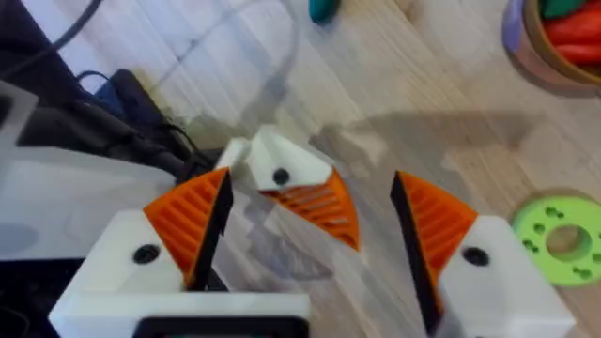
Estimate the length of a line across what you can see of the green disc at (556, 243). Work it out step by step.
Actual span ≈ 8.6 cm
Opposite edges: (556, 196), (556, 284)
Apparent span = 284 - 196 = 88 px
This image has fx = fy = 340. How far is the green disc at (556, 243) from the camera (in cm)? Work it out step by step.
Depth = focal length · actual span / apparent span = 340 · 8.6 / 88 = 33.2 cm
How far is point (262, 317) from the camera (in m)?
0.09
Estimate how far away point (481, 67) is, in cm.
34.1
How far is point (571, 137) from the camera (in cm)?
33.1
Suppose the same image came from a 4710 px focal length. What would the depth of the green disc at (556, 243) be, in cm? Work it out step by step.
Depth = focal length · actual span / apparent span = 4710 · 8.6 / 88 = 460.3 cm
